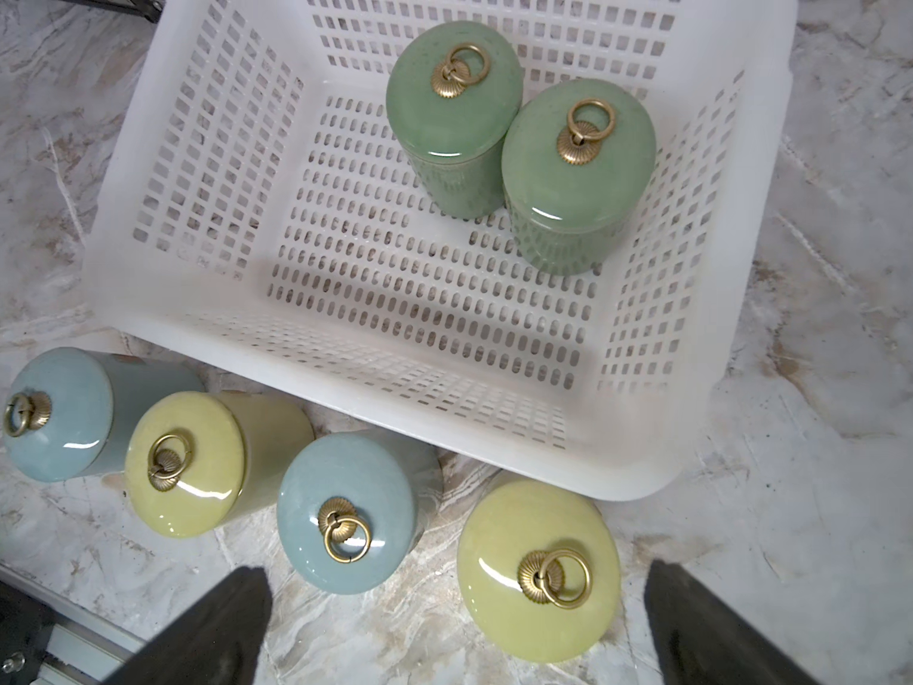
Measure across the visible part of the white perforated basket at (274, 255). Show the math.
Actual span ≈ 35.2 cm
Edge pixels: (128, 112), (750, 261)
Span in the image = √((750 - 128)² + (261 - 112)²) = 640 px
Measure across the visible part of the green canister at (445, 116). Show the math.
Actual span ≈ 6.9 cm
Edge pixels: (386, 106), (508, 127)
Span in the image = √((508 - 386)² + (127 - 106)²) = 124 px
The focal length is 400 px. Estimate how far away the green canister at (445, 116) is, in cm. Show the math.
Distance = focal length · actual span / span in the image = 400 · 6.9 / 124 = 22.3 cm
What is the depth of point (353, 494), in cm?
20.9
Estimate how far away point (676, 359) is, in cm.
18.9
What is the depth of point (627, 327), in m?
0.25
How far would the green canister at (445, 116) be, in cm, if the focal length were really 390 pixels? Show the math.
Distance = focal length · actual span / span in the image = 390 · 6.9 / 124 = 21.7 cm
